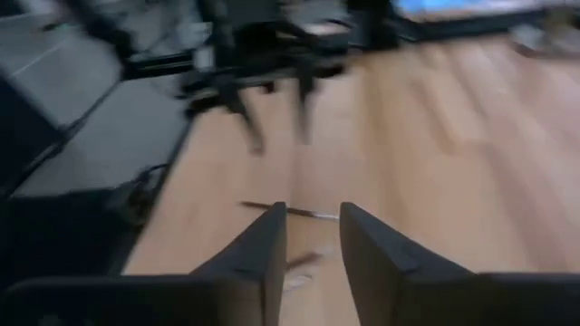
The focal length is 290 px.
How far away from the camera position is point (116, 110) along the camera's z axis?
235.2cm

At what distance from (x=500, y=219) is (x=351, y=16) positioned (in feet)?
1.644

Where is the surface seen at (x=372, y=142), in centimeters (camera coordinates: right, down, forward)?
(12.7, -3.3, 43.7)

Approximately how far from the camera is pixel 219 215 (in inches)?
15.40

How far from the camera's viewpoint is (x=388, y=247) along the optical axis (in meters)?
0.071

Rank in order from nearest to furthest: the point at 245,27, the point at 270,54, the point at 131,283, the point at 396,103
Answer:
the point at 131,283
the point at 245,27
the point at 270,54
the point at 396,103

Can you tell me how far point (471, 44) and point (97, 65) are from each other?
3604 mm

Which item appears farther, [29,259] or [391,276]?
[29,259]

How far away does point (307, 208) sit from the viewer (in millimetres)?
374

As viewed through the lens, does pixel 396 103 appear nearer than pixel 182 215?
No

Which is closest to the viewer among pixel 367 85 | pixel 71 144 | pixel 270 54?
pixel 270 54

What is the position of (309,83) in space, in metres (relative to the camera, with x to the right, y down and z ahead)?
(0.021, -0.079, 0.286)

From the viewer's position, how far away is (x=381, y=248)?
7.1 cm

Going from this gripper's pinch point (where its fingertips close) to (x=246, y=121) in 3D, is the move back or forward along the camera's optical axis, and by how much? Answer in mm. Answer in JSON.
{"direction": "forward", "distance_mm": 176}

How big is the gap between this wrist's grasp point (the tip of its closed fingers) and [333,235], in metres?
0.244

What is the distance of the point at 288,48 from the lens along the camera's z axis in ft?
0.937

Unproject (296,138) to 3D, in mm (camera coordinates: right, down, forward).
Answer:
(15, -43, 473)

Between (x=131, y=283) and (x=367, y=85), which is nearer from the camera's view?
(x=131, y=283)

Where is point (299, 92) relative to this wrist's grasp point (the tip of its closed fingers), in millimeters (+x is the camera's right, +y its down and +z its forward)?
(1, -87, 171)

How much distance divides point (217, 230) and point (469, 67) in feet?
1.701

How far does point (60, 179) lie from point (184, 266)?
6.515 ft

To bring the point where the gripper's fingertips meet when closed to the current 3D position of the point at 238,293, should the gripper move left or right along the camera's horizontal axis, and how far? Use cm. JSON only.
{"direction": "left", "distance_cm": 1.6}

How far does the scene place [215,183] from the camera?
17.07 inches

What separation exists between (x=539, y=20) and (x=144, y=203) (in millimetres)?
781

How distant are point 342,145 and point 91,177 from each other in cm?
186.6

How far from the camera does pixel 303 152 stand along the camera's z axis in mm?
447

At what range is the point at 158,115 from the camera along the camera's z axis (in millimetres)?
601
